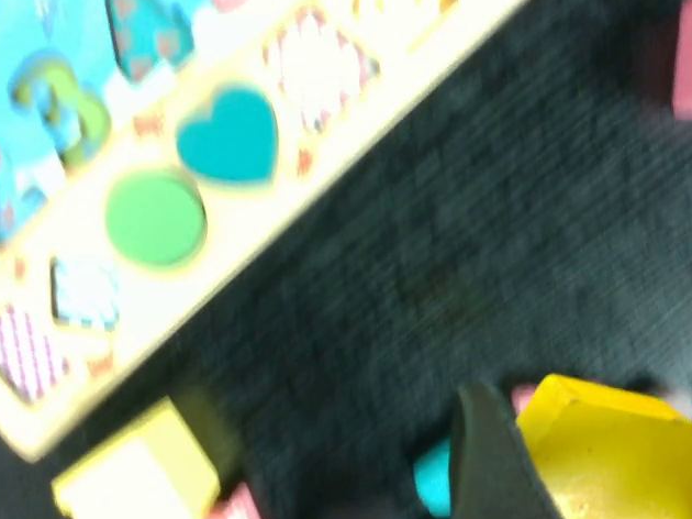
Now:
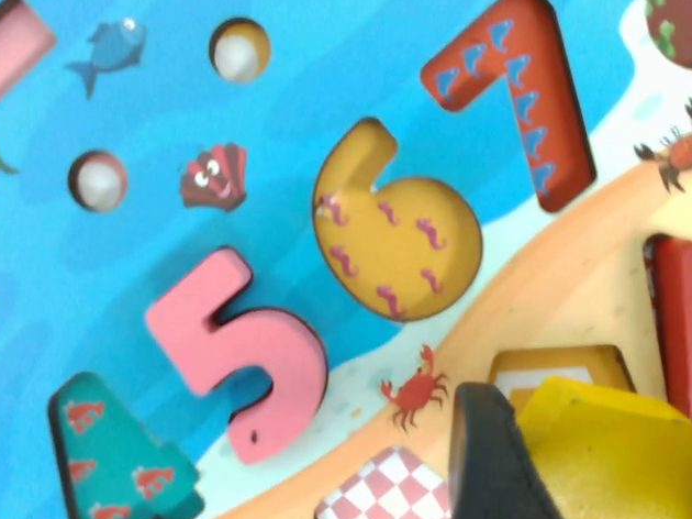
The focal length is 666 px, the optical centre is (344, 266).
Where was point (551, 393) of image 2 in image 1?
moved
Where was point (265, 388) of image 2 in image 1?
out of view
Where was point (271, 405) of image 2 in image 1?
out of view
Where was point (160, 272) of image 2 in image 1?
out of view
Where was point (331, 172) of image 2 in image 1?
out of view
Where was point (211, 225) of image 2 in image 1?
out of view
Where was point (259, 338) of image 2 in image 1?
out of view
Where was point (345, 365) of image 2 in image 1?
out of view
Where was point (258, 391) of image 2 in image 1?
out of view
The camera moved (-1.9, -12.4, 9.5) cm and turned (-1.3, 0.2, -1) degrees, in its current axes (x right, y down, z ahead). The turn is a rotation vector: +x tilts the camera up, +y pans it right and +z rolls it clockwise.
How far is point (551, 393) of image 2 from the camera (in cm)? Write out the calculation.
In image 1: it moved, so can't triangulate
Depth ~ 11.0 cm
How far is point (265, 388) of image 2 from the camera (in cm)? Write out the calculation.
In image 1: out of view, so can't triangulate
Depth ~ 12.1 cm
